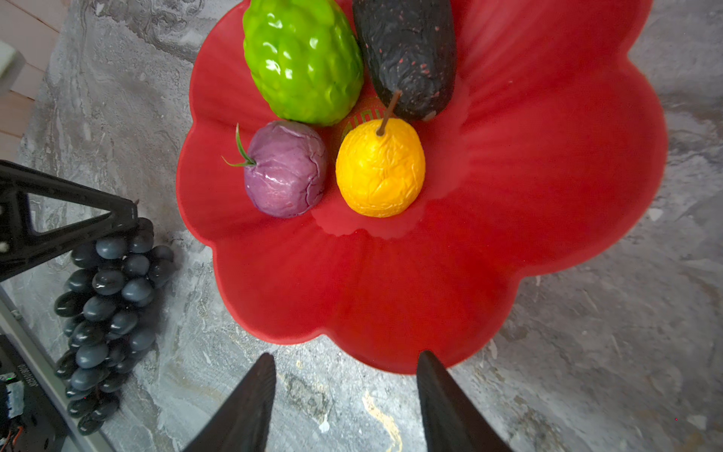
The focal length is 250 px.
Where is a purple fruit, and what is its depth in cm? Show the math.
Position in the image: (287, 161)
Edge pixels: (240, 163), (325, 175)
Apparent size = √((325 − 240)² + (175 − 163)²) = 86 px
Physical size ≈ 4.9 cm
Distance = focal length × physical size / apparent size = 250 × 4.9 / 86 = 14.2 cm
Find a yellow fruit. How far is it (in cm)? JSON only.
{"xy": [380, 164], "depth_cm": 11.7}
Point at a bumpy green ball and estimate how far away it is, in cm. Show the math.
Position in the image: (302, 52)
Edge pixels: (247, 62), (362, 62)
Apparent size = 362 − 247 = 115 px
Physical size ≈ 6.5 cm
Distance = focal length × physical size / apparent size = 250 × 6.5 / 115 = 14.1 cm
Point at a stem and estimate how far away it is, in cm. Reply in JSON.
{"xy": [397, 93], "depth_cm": 11.8}
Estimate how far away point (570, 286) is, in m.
0.13
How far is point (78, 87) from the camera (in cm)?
35.4
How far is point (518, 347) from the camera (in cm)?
13.6
